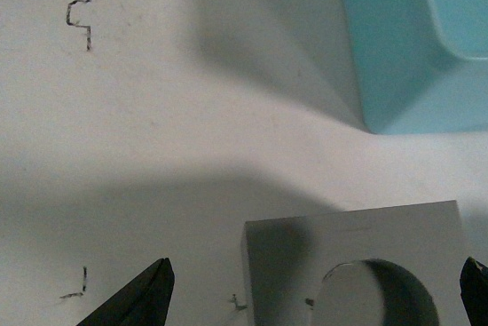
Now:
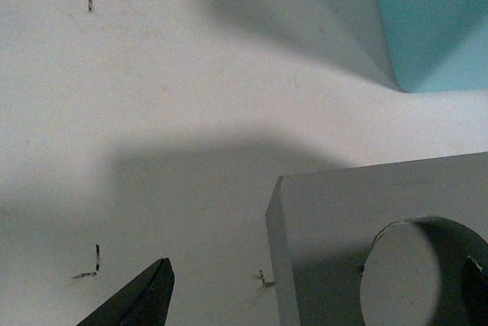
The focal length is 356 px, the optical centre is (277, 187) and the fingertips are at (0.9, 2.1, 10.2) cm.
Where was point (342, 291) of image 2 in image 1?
[294, 322]
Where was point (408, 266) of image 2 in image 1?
[356, 299]
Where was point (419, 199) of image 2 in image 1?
[364, 244]
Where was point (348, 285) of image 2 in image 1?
[300, 317]
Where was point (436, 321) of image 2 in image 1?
out of view
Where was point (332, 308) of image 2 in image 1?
out of view
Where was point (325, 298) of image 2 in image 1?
out of view
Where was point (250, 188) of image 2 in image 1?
[228, 218]
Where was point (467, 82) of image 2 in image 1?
[427, 128]
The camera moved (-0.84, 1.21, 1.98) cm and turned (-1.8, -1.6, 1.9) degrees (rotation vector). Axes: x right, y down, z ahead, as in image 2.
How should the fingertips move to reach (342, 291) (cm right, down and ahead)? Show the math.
Same point in image 1: (294, 322)
Lens distortion: small
With the camera's turn undone = (294, 322) rotated by (1.8, 1.6, -1.9) degrees = (308, 309)
Shift in x = 308 - 342 = -34 px
Pixels from centre = 308 - 277 = 31 px
Depth = (focal length * move right - pixels from centre * move ahead) / shift = (356 * (-0.84) - 31 * 1.98) / (-34) = (-299.04 - 61.38) / (-34) = -360.42 / (-34) = 10.6 cm
Right of the camera = (x - centre x) * depth / focal length = (342 - 277) * 10.6 / 356 = 1.9 cm
Down from the camera = (y - centre y) * depth / focal length = (291 - 187) * 10.6 / 356 = 3.1 cm
From the fingertips = (right, down, depth) - fingertips = (1.9, 3.1, 10.6) - (0.9, 2.1, 10.2) = (1.0, 1.0, 0.4) cm
Would closing now pinch that exact spot? maybe
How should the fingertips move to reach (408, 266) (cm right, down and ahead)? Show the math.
Same point in image 1: (356, 299)
Lens distortion: small
With the camera's turn undone = (356, 299) rotated by (1.8, 1.6, -1.9) degrees = (369, 285)
Shift in x = 369 - 408 = -39 px
Pixels from centre = 369 - 277 = 92 px
Depth = (focal length * move right - pixels from centre * move ahead) / shift = (356 * (-0.84) - 92 * 1.98) / (-39) = (-299.04 - 182.16) / (-39) = -481.2 / (-39) = 12.3 cm
Right of the camera = (x - centre x) * depth / focal length = (408 - 277) * 12.3 / 356 = 4.5 cm
Down from the camera = (y - centre y) * depth / focal length = (266 - 187) * 12.3 / 356 = 2.7 cm
From the fingertips = (right, down, depth) - fingertips = (4.5, 2.7, 12.3) - (0.9, 2.1, 10.2) = (3.6, 0.6, 2.1) cm
Would closing now pinch that exact spot? no
